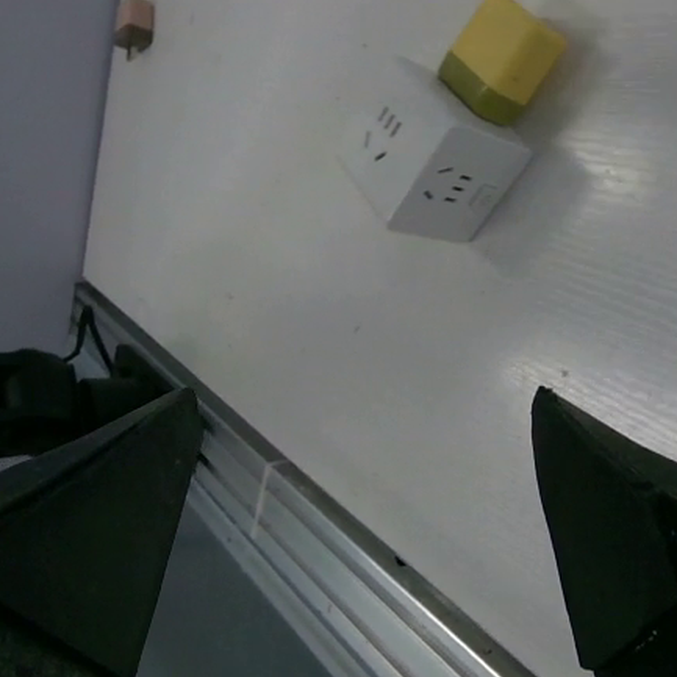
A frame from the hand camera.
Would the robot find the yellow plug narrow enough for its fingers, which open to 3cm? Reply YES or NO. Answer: NO
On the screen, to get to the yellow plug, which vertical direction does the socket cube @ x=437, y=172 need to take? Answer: Up
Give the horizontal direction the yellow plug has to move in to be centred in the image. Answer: Left
